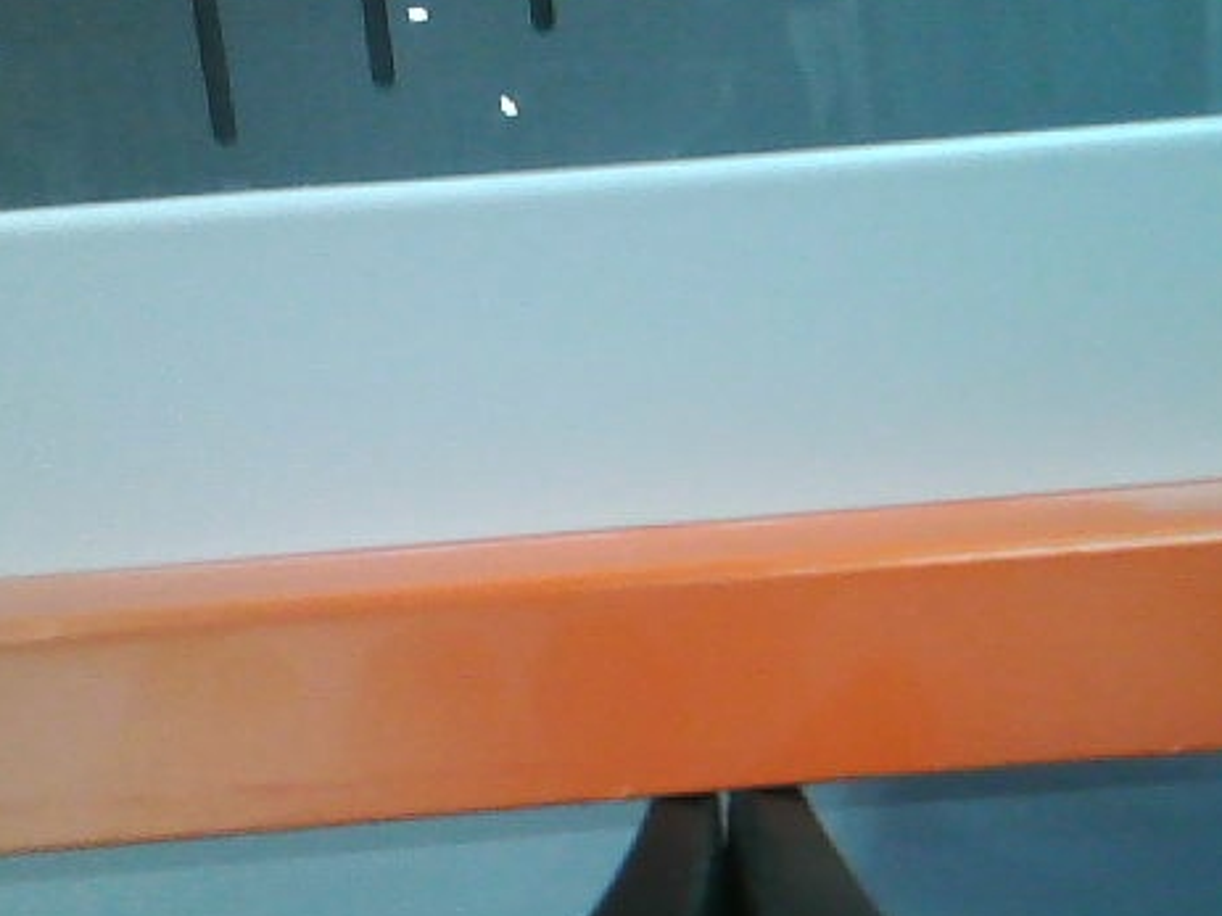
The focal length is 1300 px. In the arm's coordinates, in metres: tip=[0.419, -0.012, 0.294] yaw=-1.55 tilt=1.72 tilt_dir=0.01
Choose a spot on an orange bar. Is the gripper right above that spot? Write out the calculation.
Orange bar: pixel (753, 653)
Spot straight below the gripper: (725, 862)
Error right in the picture ≈ 0.005 m
Error up in the picture ≈ -0.011 m (as if seen from straight overhead; perspective puts the point's pixel above the landing spot)
Picture right, in the arm's axes = (cos(yaw), sin(yaw)) = (cos(-1.55), sin(-1.55)) = (0.021, -1.000)
Picture up, in the arm's axes = (-sin(yaw), cos(yaw)) = (1.000, 0.021)
Move = error right · picture right + error up · picture up = 0.005 · (0.021, -1.000) + (-0.011) · (1.000, 0.021) = (-0.011, -0.005) m
Target = tip + move = (0.419, -0.012) + (-0.011, -0.005) = (0.408, -0.017) m
Length of the move = √((-0.011)² + (-0.005)²) = 0.012 m
Lined up (within 0.02 m)? 0.012 < 0.02, so yes
